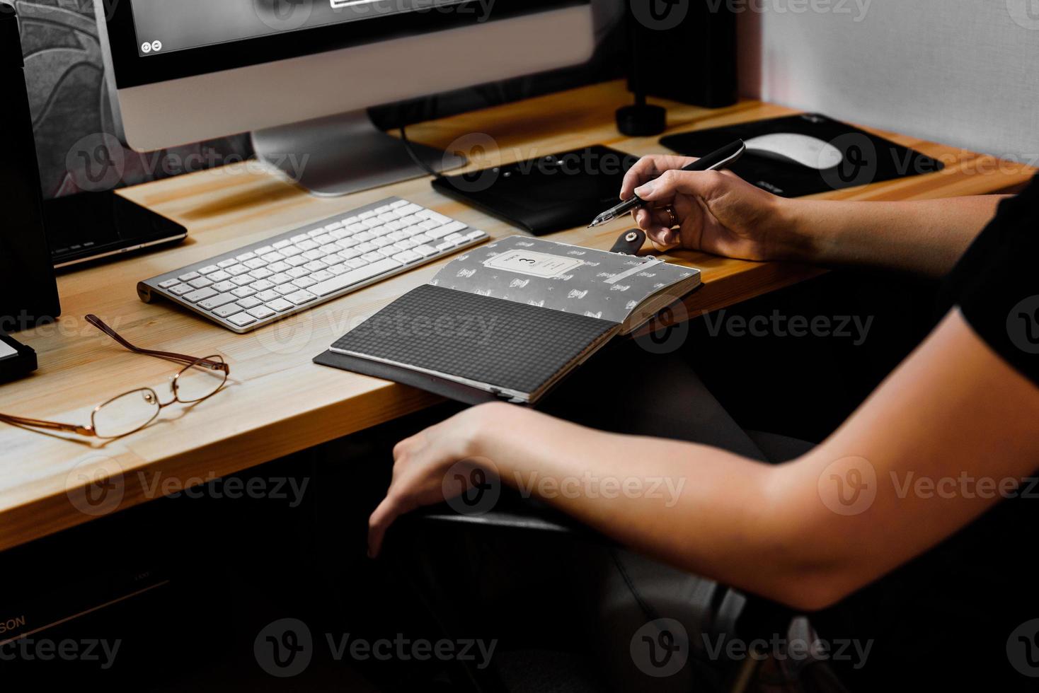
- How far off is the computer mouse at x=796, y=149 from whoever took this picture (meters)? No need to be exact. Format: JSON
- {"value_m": 1.27}
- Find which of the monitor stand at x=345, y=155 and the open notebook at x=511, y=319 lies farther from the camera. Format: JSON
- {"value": "monitor stand"}
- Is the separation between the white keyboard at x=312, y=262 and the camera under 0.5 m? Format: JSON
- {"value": false}
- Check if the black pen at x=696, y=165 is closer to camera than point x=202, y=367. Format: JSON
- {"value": false}
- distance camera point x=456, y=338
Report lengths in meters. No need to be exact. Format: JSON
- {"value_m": 1.00}
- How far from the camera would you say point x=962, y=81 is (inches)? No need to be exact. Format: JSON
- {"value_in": 51}
